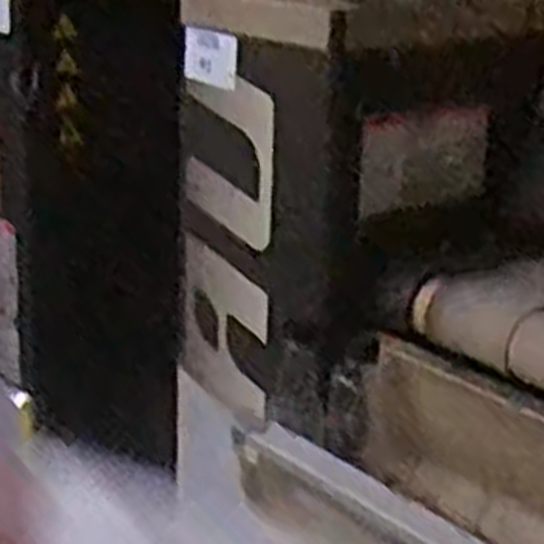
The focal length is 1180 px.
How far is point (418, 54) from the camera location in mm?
1153

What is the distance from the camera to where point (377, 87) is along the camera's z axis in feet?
3.780

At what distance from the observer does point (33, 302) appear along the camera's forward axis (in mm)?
1949

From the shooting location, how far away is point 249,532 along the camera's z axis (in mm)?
1169

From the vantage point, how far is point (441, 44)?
1.161 metres

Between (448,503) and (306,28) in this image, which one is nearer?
(448,503)

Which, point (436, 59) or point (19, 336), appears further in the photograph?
point (19, 336)

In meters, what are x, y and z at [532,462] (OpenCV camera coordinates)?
(0.233, 0.172, 1.082)

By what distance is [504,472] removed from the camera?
1.101 metres

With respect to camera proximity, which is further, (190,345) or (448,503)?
(190,345)

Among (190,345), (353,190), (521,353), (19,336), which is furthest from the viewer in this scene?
(19,336)

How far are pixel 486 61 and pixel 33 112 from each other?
0.816 m

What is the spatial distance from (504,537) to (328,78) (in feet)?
1.518

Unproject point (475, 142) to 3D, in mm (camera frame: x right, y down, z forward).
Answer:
(207, -132, 1223)

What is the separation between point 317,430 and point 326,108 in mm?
320

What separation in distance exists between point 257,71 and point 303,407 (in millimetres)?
339

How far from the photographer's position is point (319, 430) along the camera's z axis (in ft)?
3.886

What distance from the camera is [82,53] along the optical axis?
1.727 meters

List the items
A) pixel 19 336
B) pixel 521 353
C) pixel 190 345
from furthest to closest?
pixel 19 336, pixel 190 345, pixel 521 353

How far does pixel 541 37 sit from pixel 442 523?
1.647 feet

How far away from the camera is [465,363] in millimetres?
1125

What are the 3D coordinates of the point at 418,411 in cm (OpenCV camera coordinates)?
(14.1, 13.6, 116.1)

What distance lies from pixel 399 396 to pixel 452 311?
11.2 cm
